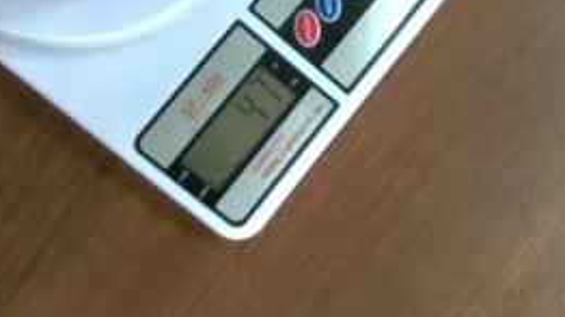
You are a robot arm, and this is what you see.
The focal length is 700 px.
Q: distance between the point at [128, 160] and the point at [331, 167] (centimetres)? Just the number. 8.6
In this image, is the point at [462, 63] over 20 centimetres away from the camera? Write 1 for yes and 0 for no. 1
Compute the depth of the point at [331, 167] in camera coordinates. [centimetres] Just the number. 31.2
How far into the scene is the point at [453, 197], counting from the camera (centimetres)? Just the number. 31.3
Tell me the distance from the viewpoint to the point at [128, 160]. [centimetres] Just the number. 28.9
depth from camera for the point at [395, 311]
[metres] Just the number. 0.307
